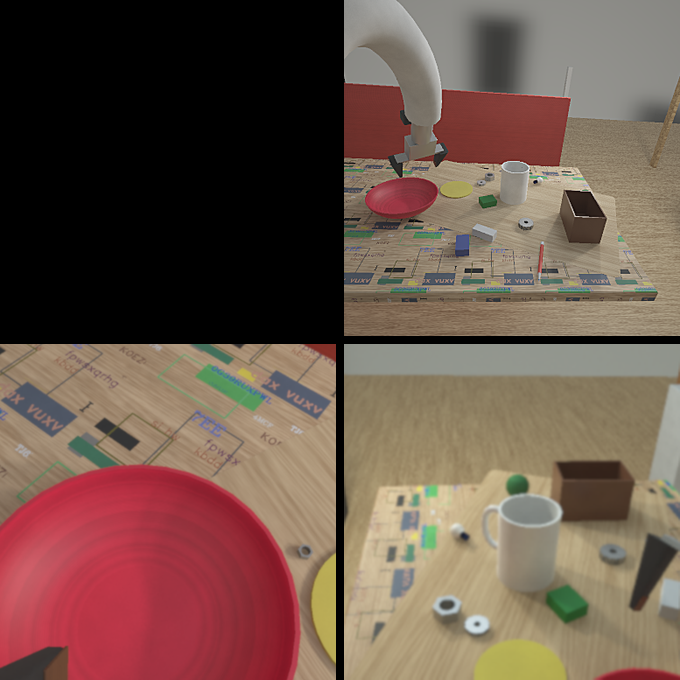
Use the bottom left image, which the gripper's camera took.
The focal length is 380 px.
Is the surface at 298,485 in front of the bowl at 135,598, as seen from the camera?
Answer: no
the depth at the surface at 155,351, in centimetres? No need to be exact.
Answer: Looks like 37 cm.
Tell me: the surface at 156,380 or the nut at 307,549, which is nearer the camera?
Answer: The nut at 307,549 is in front.
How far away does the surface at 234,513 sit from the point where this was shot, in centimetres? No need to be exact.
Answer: I'd say 25 cm.
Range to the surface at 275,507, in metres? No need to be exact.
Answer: Somewhere near 0.29 m.
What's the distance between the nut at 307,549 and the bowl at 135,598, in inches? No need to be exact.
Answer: I'd say 5 in.
